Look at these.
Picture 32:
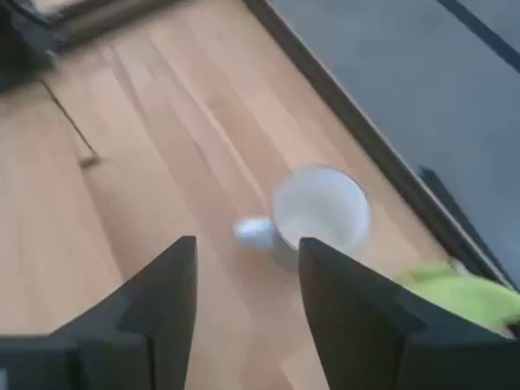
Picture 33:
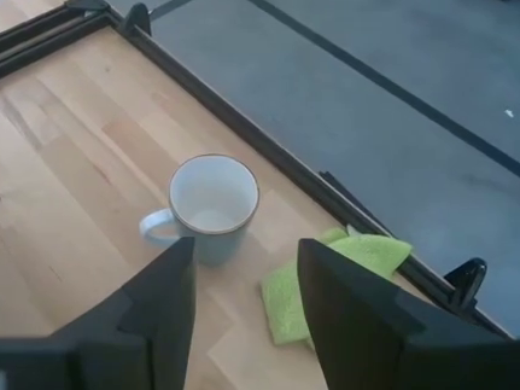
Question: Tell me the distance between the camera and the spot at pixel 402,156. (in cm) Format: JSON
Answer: {"answer_cm": 172.9}

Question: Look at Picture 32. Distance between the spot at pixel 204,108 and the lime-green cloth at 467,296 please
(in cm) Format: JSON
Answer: {"answer_cm": 39.3}

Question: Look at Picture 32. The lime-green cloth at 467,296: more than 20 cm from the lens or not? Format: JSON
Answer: {"answer": true}

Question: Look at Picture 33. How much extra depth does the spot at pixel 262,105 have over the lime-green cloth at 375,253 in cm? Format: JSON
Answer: {"answer_cm": 130.0}

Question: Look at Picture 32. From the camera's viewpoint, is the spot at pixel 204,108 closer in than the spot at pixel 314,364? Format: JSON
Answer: {"answer": false}

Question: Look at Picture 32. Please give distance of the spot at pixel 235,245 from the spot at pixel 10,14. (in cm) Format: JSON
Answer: {"answer_cm": 43.1}

